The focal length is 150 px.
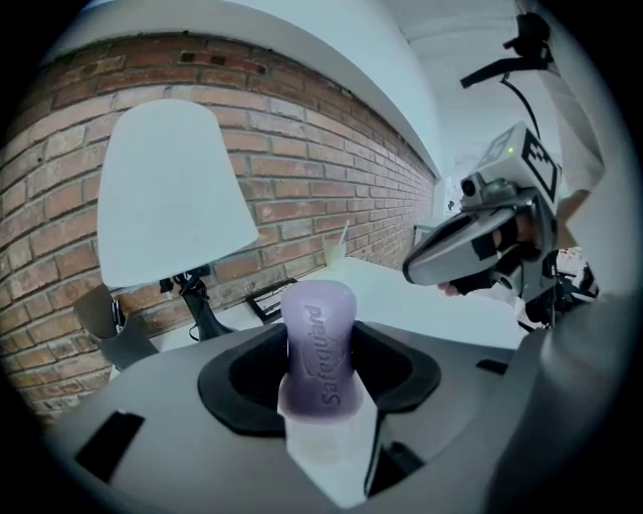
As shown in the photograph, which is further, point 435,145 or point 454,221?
point 435,145

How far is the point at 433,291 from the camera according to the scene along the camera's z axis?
1.176 ft

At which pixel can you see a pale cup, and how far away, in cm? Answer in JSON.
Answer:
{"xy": [335, 253], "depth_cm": 49.0}

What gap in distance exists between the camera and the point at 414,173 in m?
1.206

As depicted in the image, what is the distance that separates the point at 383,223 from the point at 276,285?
711 mm

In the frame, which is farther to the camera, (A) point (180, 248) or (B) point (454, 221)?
(B) point (454, 221)

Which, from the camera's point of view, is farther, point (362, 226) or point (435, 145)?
point (435, 145)

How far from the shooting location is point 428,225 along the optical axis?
138.7 cm

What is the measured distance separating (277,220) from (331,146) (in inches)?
12.67

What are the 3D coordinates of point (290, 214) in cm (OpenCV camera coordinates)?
(-8.2, -10.9, 40.7)

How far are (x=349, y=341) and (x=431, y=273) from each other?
3.31 inches

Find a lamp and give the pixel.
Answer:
(170, 196)

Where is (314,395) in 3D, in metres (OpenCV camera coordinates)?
(-0.003, 0.085, 0.071)

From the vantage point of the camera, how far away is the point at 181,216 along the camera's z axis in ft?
0.316

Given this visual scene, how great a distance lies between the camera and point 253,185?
319 mm

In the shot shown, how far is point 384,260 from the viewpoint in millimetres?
973

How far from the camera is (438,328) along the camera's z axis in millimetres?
243

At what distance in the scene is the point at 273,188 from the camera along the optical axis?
1.165ft

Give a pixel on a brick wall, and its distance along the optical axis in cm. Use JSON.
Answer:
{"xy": [311, 151], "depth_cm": 40.6}

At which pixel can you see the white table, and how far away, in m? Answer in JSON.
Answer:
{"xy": [423, 307], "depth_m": 0.308}
